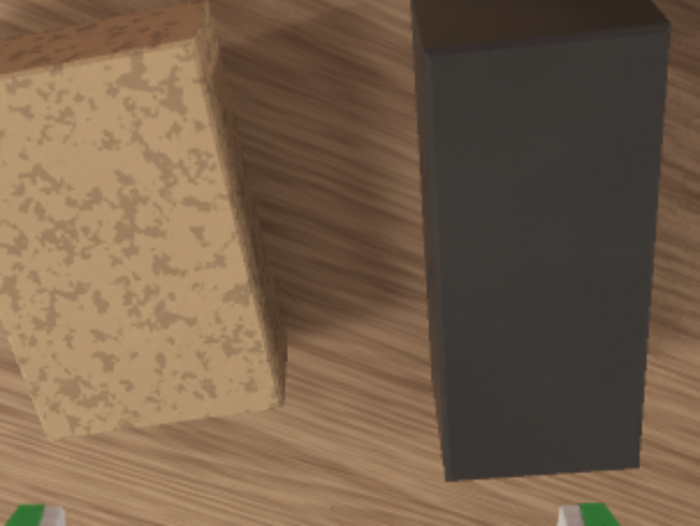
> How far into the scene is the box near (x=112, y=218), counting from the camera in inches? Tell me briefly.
8.4 inches.
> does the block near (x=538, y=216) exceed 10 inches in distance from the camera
Nope.
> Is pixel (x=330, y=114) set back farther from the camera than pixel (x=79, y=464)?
Nope.
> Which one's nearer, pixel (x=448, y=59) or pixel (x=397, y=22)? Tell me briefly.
Should be pixel (x=448, y=59).
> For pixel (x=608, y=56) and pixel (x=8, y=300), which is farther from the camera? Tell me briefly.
Looks like pixel (x=8, y=300).
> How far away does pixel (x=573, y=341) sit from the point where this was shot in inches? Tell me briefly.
8.4 inches.
